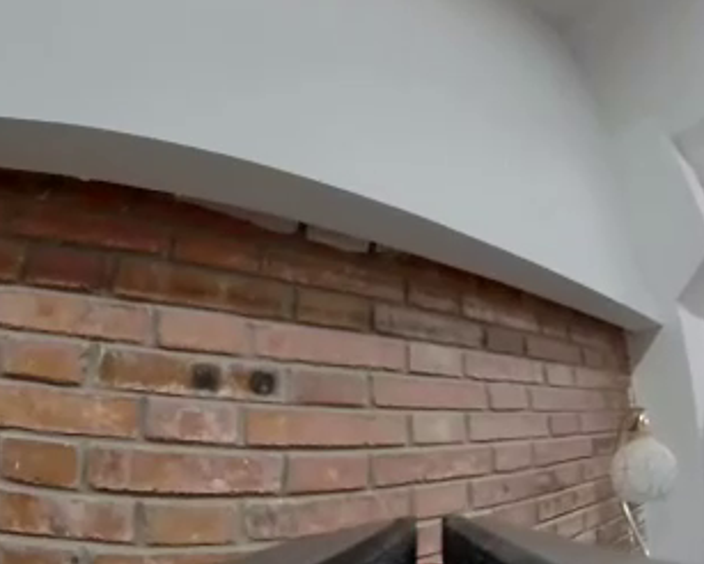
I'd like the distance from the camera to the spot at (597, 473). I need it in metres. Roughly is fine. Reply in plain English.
I'd estimate 0.62 m.
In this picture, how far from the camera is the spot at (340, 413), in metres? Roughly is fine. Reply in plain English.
0.46 m.
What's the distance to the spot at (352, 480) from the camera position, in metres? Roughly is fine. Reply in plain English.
0.42 m.
